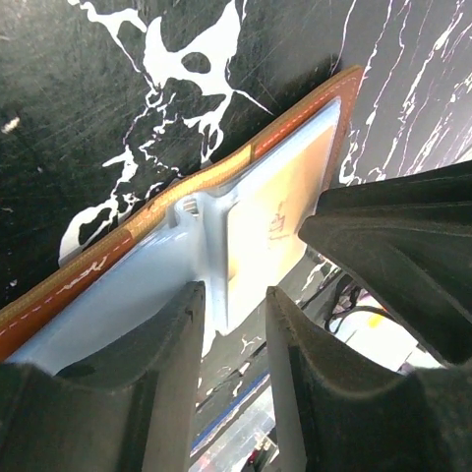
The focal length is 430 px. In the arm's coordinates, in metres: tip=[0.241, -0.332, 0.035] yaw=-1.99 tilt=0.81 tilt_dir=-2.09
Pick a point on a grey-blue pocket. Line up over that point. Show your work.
Grey-blue pocket: at (125, 295)
Going straight down, the gripper lands at: (222, 282)
Gap right in the image ~ -0.032 m
Gap up in the image ~ 0.027 m, ignoring height (the point only appears below the landing spot because of the viewpoint)
Image right, in the arm's axes = (cos(yaw), sin(yaw)) = (cos(-1.99), sin(-1.99)) = (-0.407, -0.913)
Image up, in the arm's axes = (-sin(yaw), cos(yaw)) = (0.913, -0.407)
Move = gap right * image right + gap up * image up = -0.032 * (-0.407, -0.913) + 0.027 * (0.913, -0.407) = (0.038, 0.018) m
New position = tip + move = (0.241, -0.332) + (0.038, 0.018) = (0.279, -0.314) m
Distance to move = sqrt(0.038**2 + 0.018**2) = 0.042 m
Lined up already (within 0.02 m)? 0.042 >= 0.02, so no
